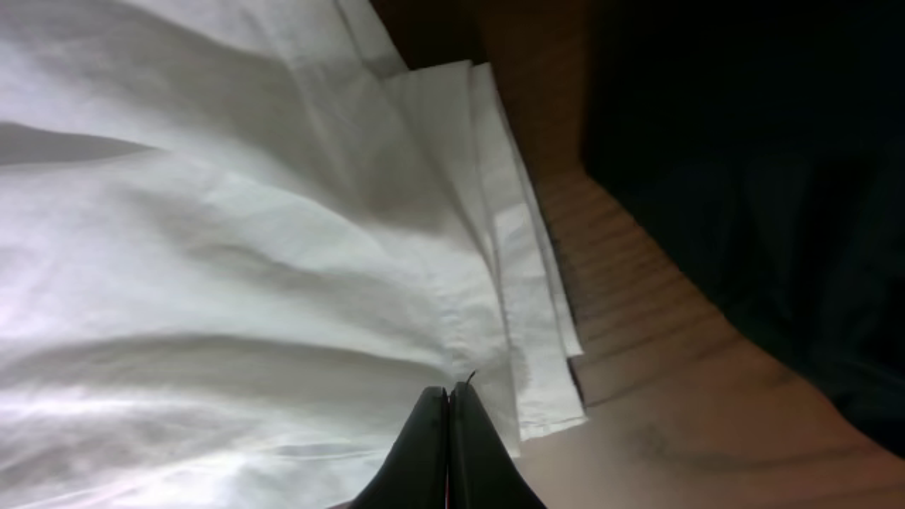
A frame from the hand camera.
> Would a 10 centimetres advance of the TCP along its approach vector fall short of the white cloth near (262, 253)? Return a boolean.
false
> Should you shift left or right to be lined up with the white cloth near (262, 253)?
left
